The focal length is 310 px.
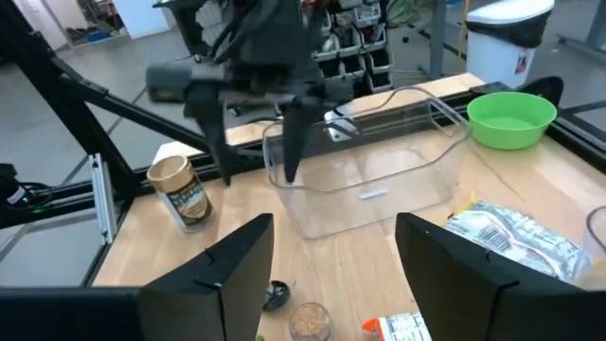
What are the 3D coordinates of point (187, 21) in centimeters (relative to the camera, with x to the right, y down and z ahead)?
(-119.6, -154.0, 308.8)

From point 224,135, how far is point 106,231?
0.375 metres

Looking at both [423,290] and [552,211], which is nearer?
[423,290]

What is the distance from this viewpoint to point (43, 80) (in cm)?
43.2

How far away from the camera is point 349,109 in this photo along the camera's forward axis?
662mm

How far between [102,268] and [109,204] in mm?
111

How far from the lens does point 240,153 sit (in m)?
0.558

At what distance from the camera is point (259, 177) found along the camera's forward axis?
0.555 m

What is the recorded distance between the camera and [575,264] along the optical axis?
0.965 feet

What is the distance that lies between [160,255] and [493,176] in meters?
0.502

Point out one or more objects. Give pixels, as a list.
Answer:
- clear bin (380, 180)

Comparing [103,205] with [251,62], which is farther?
[103,205]

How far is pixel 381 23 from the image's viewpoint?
6.699 feet

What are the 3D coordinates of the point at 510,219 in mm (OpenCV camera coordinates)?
(226, 51, 332)

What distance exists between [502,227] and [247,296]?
328 mm

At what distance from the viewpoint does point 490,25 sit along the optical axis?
172.1cm

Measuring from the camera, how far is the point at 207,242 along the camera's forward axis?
0.455 m

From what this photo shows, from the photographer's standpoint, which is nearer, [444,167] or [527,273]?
[527,273]
